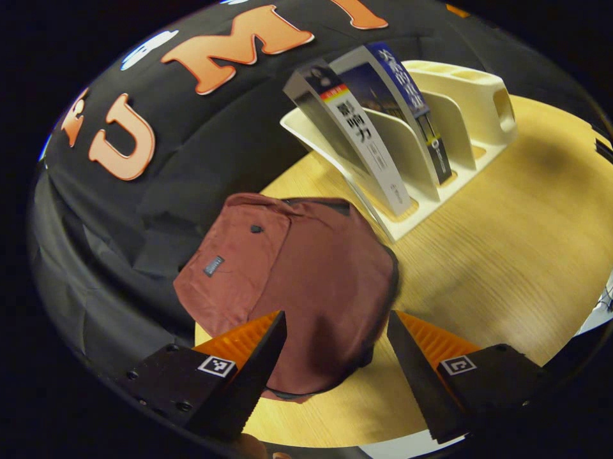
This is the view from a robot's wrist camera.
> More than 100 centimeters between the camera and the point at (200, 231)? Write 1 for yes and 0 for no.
0
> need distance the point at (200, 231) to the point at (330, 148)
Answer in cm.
roughly 60.4 centimeters
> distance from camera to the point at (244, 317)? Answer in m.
The camera is 0.283 meters from the point at (244, 317).
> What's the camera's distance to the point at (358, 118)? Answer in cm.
It's roughly 18.1 centimeters from the lens.
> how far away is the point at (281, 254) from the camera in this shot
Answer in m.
The point at (281, 254) sits about 0.304 meters away.
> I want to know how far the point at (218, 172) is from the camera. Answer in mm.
Depth: 581 millimeters.
